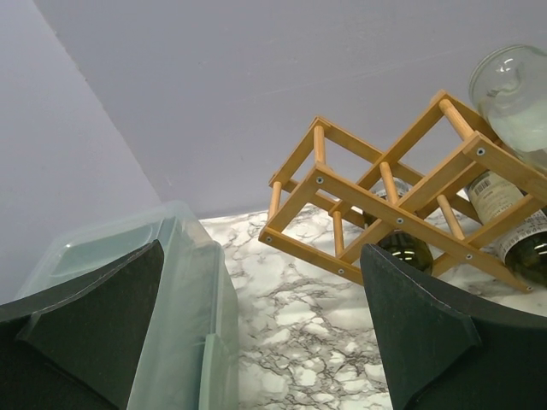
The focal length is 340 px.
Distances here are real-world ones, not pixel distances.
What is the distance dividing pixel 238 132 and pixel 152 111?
163 mm

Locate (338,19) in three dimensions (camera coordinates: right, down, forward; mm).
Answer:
(92, -278, 486)

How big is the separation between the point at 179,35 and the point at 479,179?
1.628ft

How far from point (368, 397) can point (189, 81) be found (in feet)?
1.77

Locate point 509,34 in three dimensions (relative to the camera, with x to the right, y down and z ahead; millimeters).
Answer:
(332, -249, 471)

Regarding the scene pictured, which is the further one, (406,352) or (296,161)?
(296,161)

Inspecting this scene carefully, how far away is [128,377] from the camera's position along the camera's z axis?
115 millimetres

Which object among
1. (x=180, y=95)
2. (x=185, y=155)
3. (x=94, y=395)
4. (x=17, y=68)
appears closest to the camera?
(x=94, y=395)

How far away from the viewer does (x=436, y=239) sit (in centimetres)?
37.9

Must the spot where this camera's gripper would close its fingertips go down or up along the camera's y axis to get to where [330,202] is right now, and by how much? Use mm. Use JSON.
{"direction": "up", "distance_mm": 28}

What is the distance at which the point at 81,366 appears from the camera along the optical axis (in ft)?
0.28

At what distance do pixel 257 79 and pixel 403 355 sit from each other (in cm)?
52.9

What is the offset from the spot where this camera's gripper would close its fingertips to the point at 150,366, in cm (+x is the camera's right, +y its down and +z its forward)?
(-9.5, 10.9, 12.1)

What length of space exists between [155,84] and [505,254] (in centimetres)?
58.1

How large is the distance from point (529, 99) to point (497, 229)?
0.473 ft

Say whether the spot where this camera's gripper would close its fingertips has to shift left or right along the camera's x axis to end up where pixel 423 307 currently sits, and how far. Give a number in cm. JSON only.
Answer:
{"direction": "right", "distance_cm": 4.6}

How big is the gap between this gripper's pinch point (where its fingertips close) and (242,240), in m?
0.52

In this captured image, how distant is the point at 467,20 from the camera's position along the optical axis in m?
0.47

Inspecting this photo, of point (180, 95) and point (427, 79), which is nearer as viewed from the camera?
point (427, 79)

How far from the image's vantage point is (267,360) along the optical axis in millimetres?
454

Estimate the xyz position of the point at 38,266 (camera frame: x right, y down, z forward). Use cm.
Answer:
(-28.2, 6.8, 39.3)

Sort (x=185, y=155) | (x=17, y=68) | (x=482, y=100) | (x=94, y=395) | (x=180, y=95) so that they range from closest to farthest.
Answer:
(x=94, y=395), (x=482, y=100), (x=17, y=68), (x=180, y=95), (x=185, y=155)

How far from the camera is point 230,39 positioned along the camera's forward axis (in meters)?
0.52

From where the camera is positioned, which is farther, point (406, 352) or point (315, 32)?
point (315, 32)

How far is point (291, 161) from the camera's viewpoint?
464mm

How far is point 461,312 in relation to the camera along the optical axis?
0.07 metres

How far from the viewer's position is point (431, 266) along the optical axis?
15.94 inches
